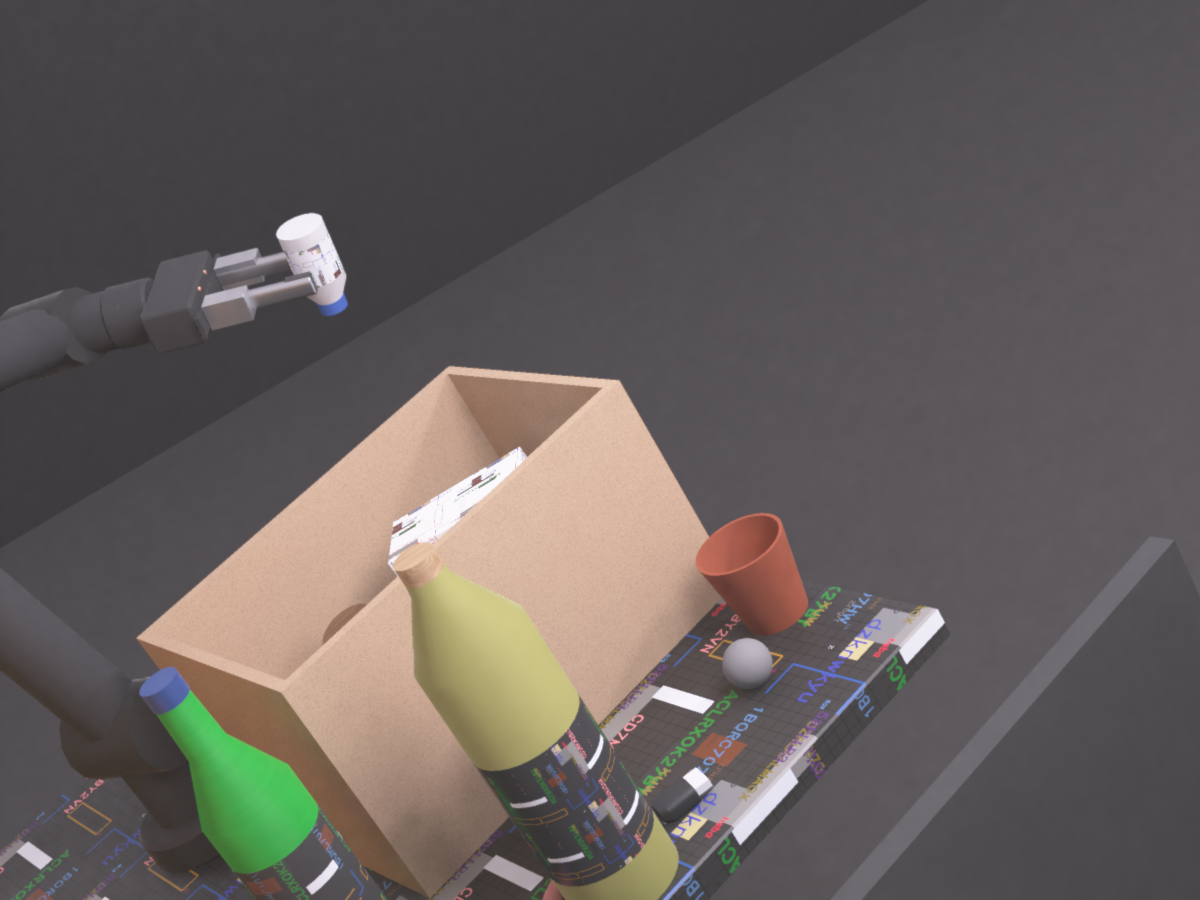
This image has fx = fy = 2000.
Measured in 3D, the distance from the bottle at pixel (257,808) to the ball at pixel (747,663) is 0.40 meters.
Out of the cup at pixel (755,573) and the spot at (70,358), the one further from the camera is the spot at (70,358).
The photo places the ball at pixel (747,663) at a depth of 1.56 meters.
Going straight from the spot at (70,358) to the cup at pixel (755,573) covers 0.86 meters.
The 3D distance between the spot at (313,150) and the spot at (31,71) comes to 0.62 meters.
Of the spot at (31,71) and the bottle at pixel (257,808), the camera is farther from the spot at (31,71).
